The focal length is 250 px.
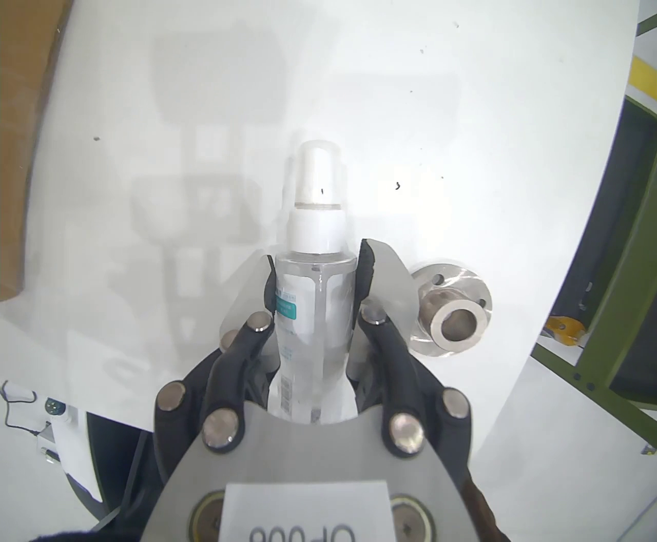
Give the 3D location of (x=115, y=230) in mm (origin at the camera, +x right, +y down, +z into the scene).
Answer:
(-125, -17, 144)

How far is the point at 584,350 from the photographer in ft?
1.220

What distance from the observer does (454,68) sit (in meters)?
0.124

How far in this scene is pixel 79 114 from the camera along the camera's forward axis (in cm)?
13.0

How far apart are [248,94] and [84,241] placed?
134 mm

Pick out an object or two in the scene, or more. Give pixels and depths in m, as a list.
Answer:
- spray bottle (314, 225): 0.101 m

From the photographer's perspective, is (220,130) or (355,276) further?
(220,130)

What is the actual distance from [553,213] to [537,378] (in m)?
1.038

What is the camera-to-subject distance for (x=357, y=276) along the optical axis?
0.359 feet

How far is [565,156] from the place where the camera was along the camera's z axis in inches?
5.18

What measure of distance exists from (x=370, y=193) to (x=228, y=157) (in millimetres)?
81

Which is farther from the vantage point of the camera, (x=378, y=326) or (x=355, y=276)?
(x=355, y=276)

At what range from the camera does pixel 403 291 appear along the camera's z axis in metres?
0.096

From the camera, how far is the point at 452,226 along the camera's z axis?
140mm

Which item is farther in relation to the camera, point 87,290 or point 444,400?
point 87,290

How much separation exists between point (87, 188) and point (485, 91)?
0.234 m

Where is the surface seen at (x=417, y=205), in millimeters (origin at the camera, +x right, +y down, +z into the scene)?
(53, -30, 138)

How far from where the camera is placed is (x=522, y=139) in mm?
130
